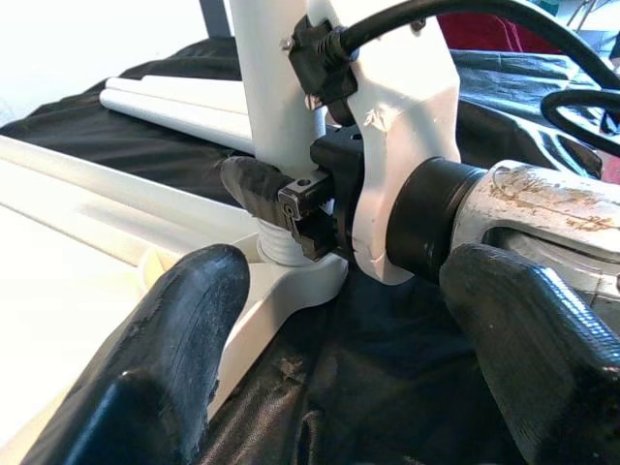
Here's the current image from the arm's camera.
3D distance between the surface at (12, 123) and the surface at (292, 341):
0.454 metres
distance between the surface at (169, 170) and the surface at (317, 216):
0.219 metres
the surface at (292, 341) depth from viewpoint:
0.193 metres
